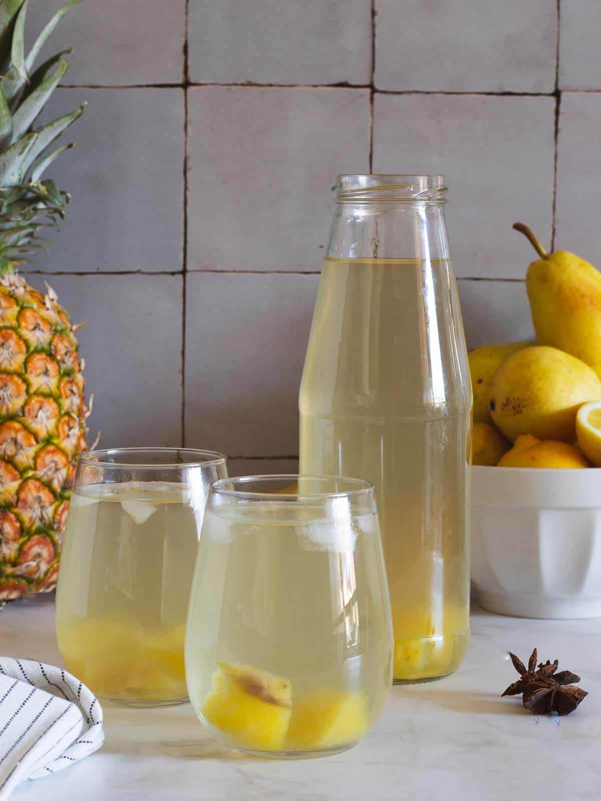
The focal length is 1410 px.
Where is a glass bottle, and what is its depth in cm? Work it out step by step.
Location: (399, 404)
Endpoints: (371, 175), (431, 676)
Apparent size = √((431 − 371)² + (676 − 175)²) = 505 px
Real size ≈ 23.7 cm
Depth = focal length × real size / apparent size = 1410 × 23.7 / 505 = 66.2 cm
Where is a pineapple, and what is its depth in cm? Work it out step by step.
Location: (249, 706)
Endpoints: (212, 675), (285, 736)
Apparent size = √((285 − 212)² + (736 − 675)²) = 95 px
Real size ≈ 3.8 cm
Depth = focal length × real size / apparent size = 1410 × 3.8 / 95 = 56.4 cm
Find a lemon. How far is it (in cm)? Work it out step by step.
Location: (543, 454)
Endpoints: (507, 452), (587, 460)
Apparent size = √((587 − 507)² + (460 − 452)²) = 80 px
Real size ≈ 4.6 cm
Depth = focal length × real size / apparent size = 1410 × 4.6 / 80 = 81.1 cm
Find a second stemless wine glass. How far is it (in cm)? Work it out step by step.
Location: (289, 615)
Endpoints: (287, 757), (292, 476)
Apparent size = √((292 − 287)² + (757 − 476)²) = 281 px
Real size ≈ 11.2 cm
Depth = focal length × real size / apparent size = 1410 × 11.2 / 281 = 56.2 cm
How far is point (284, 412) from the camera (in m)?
0.977
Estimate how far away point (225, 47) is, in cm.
94.6
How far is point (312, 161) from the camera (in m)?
0.959
